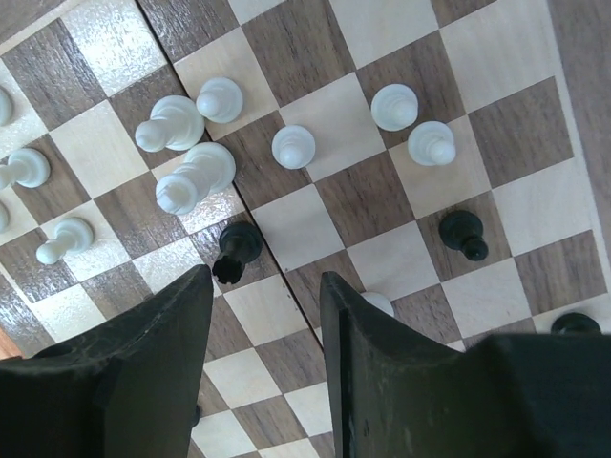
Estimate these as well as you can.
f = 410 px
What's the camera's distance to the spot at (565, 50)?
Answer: 14.0 cm
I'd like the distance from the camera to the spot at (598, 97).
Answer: 14.5 cm
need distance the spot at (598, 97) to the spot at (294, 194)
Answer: 11.0 cm
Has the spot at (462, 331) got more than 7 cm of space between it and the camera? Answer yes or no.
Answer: Yes
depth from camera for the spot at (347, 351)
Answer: 8.5 cm
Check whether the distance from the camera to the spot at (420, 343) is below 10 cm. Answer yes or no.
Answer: Yes
